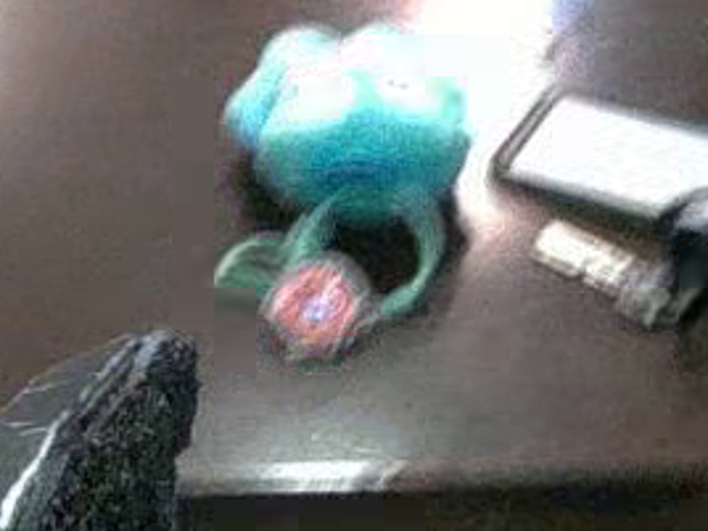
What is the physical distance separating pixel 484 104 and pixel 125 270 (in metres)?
0.167

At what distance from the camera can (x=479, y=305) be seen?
33.5 cm

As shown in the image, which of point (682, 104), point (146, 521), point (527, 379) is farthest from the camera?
point (682, 104)

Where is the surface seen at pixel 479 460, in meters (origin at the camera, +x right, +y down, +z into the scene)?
(0.034, 0.051, 0.285)

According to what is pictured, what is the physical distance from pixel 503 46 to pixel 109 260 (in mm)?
215

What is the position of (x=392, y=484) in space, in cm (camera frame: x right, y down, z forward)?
(1.1, 5.6, 27.8)

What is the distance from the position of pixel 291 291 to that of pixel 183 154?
9.5 cm

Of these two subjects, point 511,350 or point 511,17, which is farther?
point 511,17

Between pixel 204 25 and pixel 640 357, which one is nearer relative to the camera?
pixel 640 357

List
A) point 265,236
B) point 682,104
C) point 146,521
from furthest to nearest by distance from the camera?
1. point 682,104
2. point 265,236
3. point 146,521

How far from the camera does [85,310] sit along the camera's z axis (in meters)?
0.329

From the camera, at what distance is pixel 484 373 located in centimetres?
31.1

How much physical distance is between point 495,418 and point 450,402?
1.3cm

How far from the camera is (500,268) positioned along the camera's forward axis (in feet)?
1.147

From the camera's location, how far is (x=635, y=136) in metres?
0.413

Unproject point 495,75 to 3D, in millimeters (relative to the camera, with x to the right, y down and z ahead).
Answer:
(61, -81, 451)

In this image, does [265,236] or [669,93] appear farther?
[669,93]

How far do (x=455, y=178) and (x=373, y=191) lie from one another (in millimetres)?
31

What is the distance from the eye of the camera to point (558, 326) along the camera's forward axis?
12.94 inches

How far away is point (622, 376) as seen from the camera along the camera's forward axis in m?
0.312

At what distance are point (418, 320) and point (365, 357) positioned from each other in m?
0.023

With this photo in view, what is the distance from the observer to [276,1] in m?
0.507

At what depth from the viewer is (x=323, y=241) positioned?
352 mm
